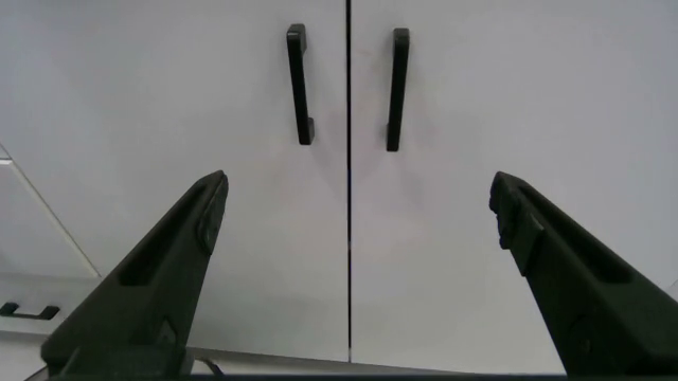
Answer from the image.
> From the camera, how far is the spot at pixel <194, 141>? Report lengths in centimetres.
32.1
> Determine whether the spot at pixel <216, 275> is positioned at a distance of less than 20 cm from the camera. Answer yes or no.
no
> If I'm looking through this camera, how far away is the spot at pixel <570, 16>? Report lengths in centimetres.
23.1
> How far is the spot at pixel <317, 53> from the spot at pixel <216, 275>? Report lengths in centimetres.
33.7
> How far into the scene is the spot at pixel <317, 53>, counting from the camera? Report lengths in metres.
0.252
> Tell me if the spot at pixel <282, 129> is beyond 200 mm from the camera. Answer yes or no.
yes
